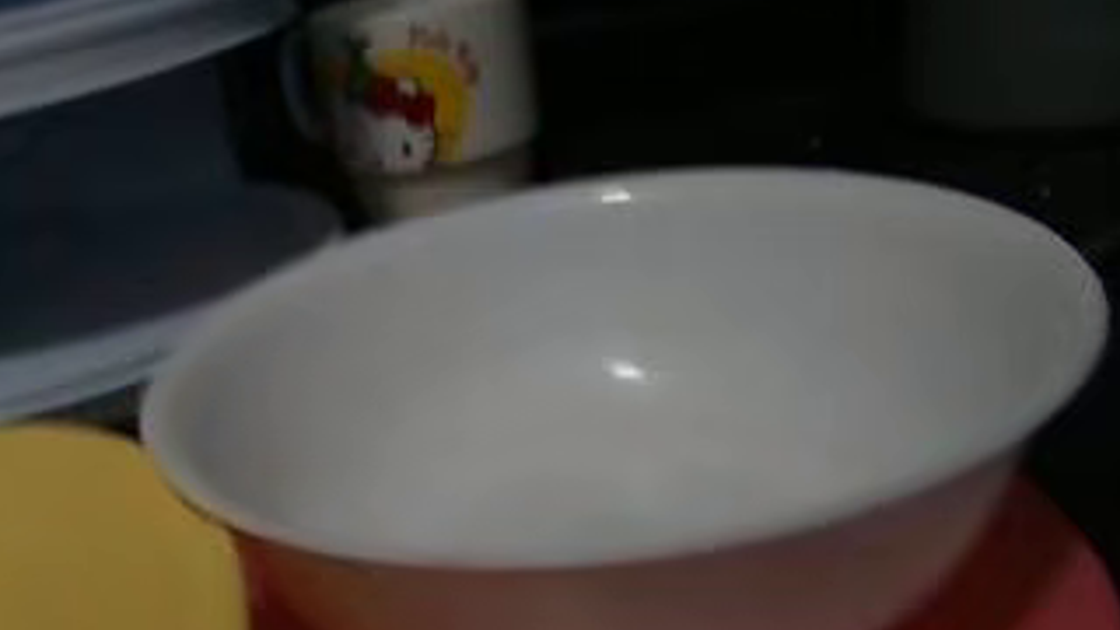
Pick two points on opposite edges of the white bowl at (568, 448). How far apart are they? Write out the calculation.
Actual size ≈ 12.8 cm
Endpoints: (174, 486), (1073, 401)
Apparent size = √((1073 − 174)² + (486 − 401)²) = 903 px
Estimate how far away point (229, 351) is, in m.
0.280
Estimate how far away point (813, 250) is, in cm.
28.2
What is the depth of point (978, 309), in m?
0.242
